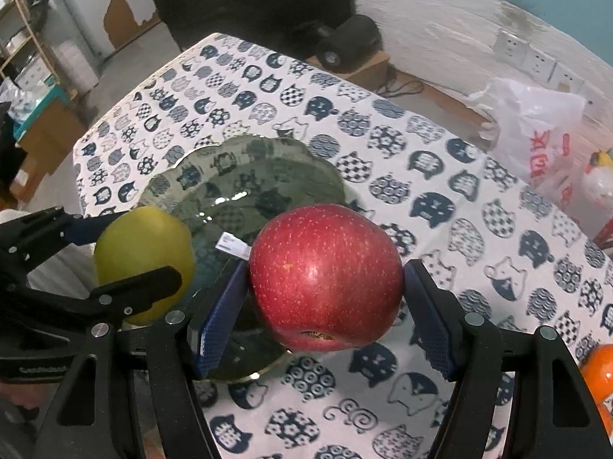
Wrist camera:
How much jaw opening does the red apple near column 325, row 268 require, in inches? 2.3 inches wide.
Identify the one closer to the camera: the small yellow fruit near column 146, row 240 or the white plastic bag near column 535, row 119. Closer: the small yellow fruit
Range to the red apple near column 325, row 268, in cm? Roughly 9.2 centimeters.
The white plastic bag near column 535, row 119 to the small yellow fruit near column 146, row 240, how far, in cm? I get 69.5 centimeters.
